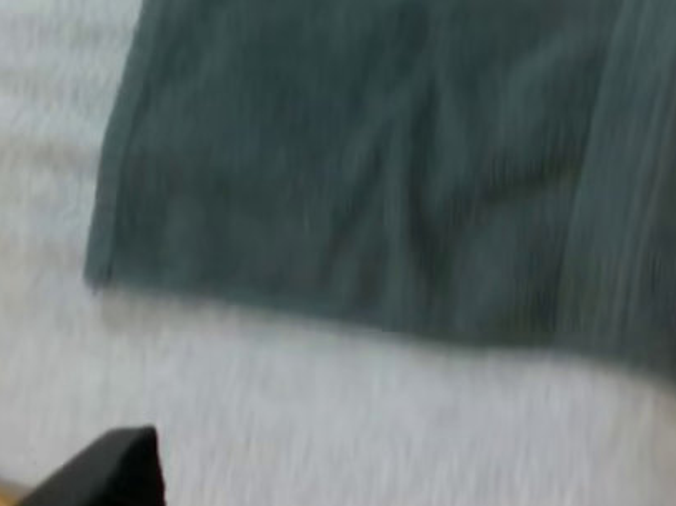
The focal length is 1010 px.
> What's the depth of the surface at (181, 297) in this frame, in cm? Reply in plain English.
That's 42.8 cm.
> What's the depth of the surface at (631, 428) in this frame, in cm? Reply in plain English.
That's 33.7 cm.
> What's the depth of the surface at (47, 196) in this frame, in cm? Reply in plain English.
That's 46.7 cm.
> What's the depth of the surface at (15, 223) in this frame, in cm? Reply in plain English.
That's 47.4 cm.
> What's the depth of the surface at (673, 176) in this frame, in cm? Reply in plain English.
That's 33.5 cm.
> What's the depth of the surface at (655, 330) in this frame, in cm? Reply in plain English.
That's 33.6 cm.
